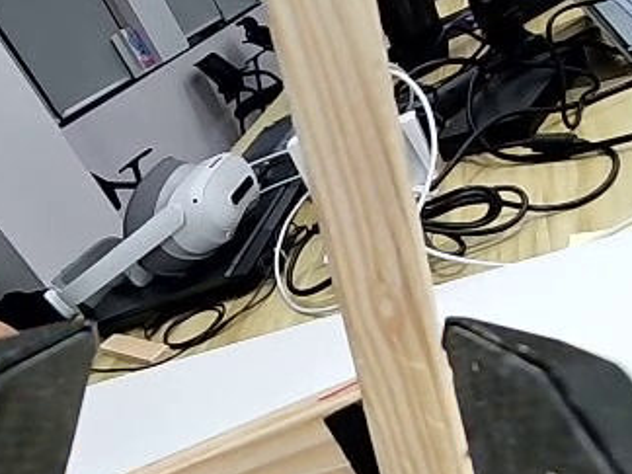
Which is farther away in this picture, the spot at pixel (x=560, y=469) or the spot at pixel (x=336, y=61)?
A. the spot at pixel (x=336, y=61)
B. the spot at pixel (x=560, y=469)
A

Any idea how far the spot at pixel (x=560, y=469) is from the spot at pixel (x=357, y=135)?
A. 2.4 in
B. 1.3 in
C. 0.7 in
A

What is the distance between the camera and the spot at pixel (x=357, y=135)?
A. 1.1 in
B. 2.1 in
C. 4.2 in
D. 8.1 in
C

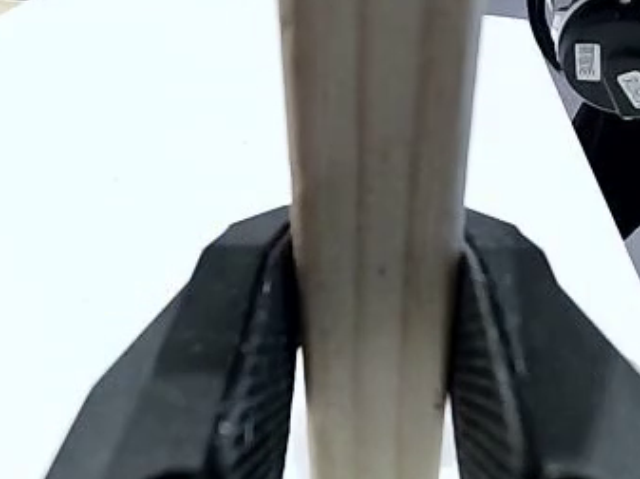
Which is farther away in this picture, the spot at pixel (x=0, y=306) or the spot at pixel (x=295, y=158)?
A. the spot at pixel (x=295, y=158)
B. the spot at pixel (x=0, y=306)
B

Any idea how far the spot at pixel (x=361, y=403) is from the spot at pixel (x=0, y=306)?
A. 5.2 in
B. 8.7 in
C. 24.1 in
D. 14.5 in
D

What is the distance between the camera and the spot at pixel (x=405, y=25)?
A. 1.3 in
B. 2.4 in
B

